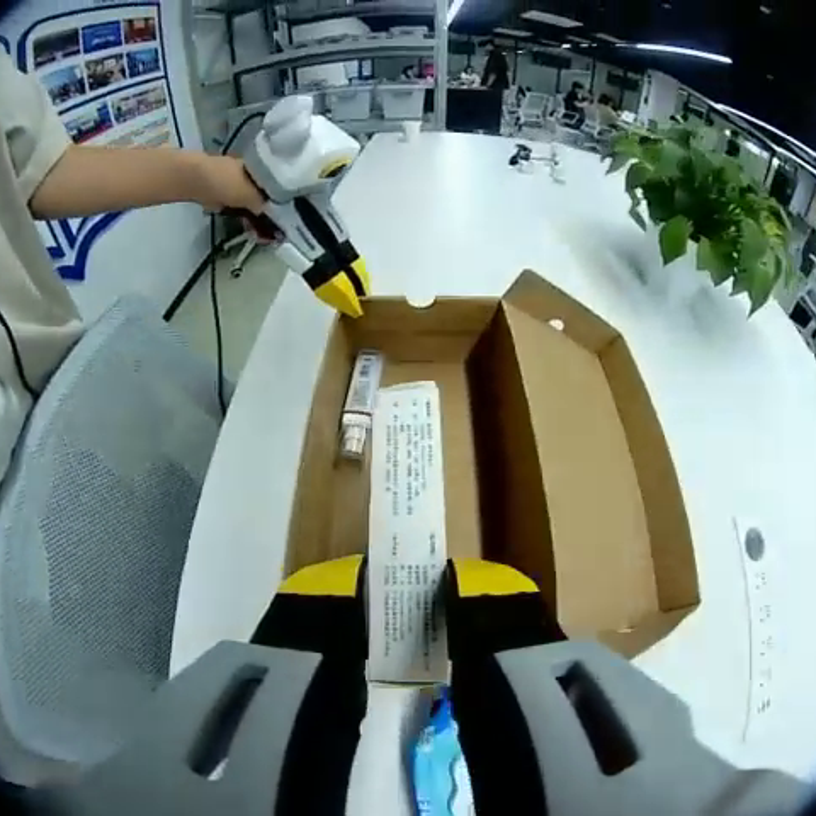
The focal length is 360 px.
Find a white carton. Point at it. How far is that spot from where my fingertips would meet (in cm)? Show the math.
Where the fingertips would meet: pixel (437, 548), depth ≈ 12.8 cm
White carton: pixel (407, 510), depth ≈ 12.1 cm
Ahead = object depth - fingertip depth = 12.1 - 12.8 = -0.7 cm
Right of the fingertips ≈ -1.2 cm
Down from the fingertips ≈ -1.7 cm
Total distance = sqrt(ahead^2 + right^2 + down^2) = sqrt((-0.7)^2 + (-1.2)^2 + (-1.7)^2) = 2.2 cm
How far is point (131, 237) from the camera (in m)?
1.274
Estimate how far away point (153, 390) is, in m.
0.290
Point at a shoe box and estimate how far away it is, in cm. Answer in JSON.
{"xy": [577, 459], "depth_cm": 24.5}
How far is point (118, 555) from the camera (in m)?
0.228
